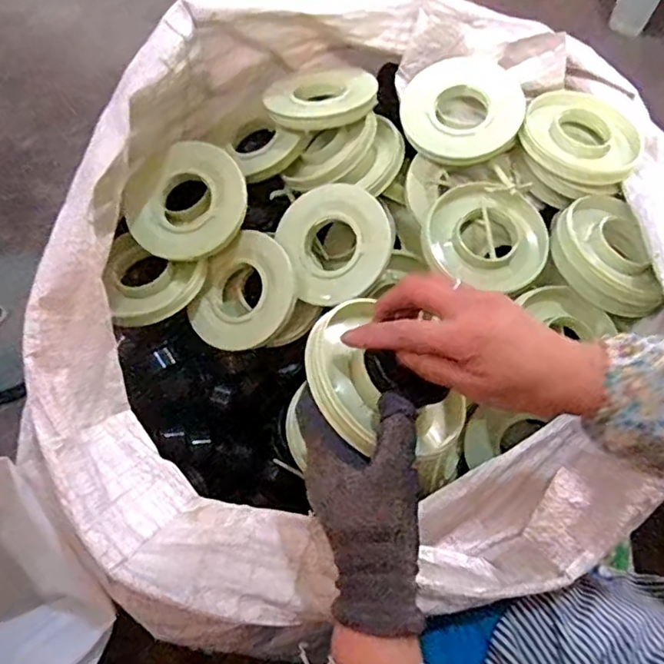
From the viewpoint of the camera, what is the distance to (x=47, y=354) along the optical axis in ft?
1.55

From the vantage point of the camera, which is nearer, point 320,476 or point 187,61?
point 320,476

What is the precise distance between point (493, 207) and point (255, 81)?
0.33 meters

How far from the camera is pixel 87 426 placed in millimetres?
518

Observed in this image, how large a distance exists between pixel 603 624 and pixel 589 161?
445 millimetres

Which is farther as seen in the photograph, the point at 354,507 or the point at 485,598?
the point at 485,598

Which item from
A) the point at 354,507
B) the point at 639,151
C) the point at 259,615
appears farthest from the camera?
the point at 639,151

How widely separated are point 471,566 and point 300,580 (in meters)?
0.13

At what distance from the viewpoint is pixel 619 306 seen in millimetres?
579

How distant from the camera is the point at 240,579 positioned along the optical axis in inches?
17.23

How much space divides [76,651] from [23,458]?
177 mm

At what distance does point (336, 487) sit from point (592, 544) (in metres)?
0.23

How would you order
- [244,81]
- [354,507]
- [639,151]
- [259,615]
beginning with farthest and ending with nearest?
1. [244,81]
2. [639,151]
3. [259,615]
4. [354,507]

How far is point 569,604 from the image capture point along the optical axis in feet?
1.50

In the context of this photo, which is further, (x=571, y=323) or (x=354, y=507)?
(x=571, y=323)

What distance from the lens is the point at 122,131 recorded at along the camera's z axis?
1.663 ft

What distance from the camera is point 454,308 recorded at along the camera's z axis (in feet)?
1.26

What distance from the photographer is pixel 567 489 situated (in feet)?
1.58

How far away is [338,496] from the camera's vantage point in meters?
0.37

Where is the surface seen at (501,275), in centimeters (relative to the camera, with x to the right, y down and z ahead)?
(17.8, -5.9, 61.7)

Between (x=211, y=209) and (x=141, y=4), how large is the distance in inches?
58.57

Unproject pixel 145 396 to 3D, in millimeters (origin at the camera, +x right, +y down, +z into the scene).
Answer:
(-193, 66, 610)

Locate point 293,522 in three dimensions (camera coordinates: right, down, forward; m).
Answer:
(-0.030, 0.152, 0.471)
